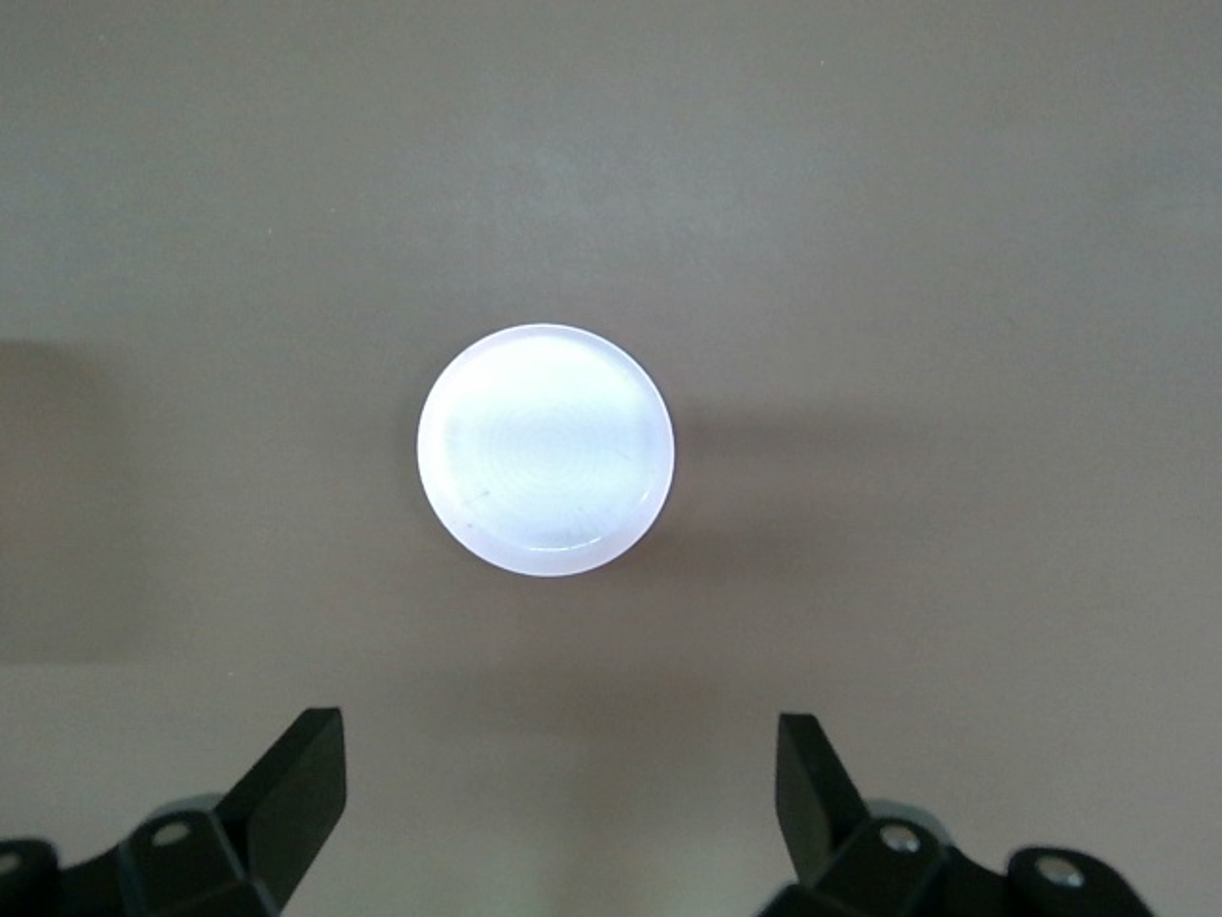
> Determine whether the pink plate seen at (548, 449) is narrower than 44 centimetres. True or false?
true
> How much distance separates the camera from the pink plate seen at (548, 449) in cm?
About 54.5 centimetres.
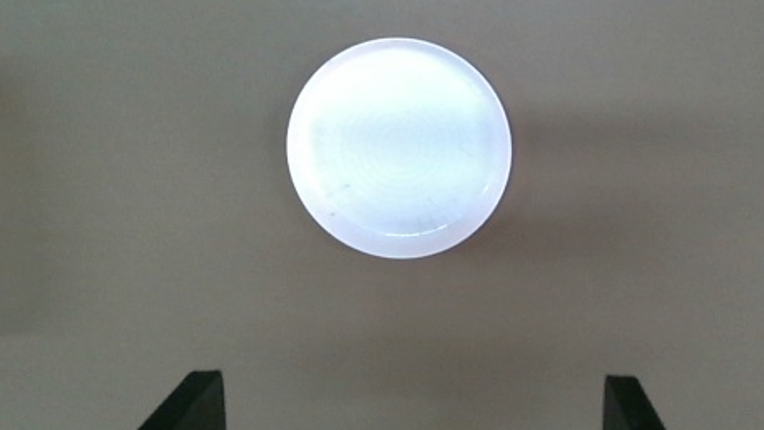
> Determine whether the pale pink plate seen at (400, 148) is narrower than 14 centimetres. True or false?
false
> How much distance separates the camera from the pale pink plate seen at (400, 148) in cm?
About 54.5 centimetres.
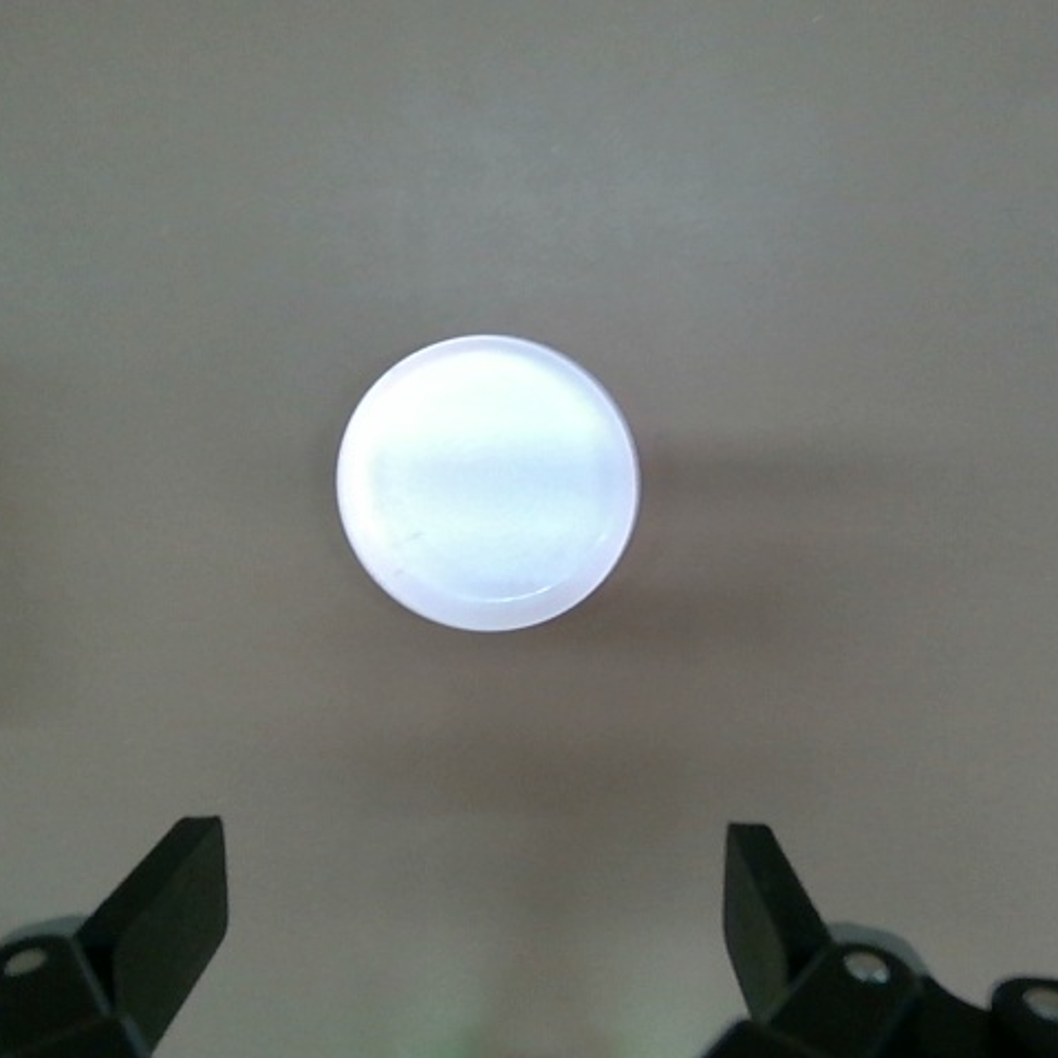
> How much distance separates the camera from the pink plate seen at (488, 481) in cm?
About 53.9 centimetres.
